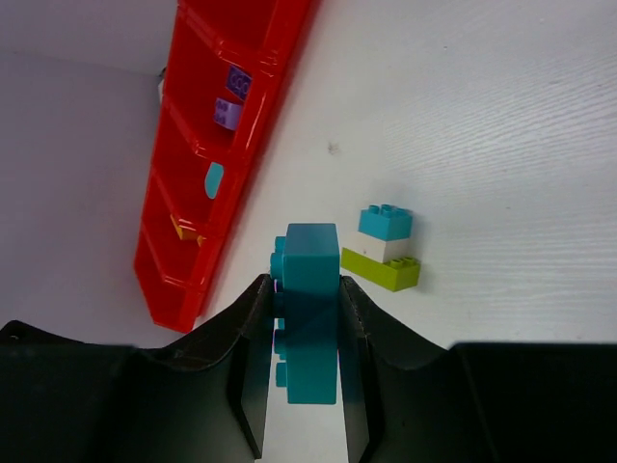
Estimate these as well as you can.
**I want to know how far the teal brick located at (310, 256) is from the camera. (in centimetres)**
12.5 centimeters

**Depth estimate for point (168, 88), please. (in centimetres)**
51.8 centimeters

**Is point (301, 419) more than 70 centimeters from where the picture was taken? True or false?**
false

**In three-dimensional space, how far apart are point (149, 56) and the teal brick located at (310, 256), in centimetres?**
75.3 centimeters

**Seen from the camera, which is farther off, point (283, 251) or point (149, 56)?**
point (149, 56)

